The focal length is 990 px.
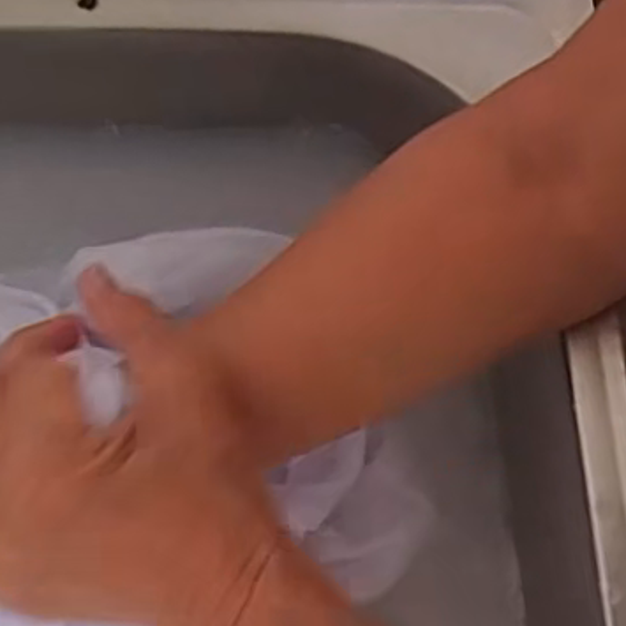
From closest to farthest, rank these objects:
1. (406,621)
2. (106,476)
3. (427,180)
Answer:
(106,476) < (427,180) < (406,621)

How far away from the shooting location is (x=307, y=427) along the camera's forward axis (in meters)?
0.352

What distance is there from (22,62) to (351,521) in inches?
9.53

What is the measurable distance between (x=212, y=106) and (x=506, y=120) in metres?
0.176

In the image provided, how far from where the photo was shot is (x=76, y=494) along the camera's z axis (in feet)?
0.925

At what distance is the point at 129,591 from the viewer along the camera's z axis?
0.302 m

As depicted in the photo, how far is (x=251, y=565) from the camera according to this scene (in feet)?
0.963

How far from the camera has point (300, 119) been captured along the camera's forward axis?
461mm

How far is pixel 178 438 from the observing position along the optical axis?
11.70 inches

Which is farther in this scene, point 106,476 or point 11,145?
point 11,145

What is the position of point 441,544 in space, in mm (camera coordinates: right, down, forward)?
(51, 93, 419)

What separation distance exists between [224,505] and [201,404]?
3.1 cm

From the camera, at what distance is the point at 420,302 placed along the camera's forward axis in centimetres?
33.7

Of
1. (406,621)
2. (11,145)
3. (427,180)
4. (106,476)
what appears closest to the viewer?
(106,476)

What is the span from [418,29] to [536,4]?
0.163 ft

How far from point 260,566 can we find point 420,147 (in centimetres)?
15.0

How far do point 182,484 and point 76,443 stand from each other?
0.033m

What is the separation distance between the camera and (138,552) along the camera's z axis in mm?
292

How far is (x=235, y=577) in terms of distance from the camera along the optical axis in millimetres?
293

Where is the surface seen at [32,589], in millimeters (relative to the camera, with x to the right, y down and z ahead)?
(-86, 85, 303)

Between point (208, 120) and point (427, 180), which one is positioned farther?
point (208, 120)

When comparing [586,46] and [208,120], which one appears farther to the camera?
[208,120]

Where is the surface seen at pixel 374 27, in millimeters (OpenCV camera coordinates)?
(26, -120, 414)
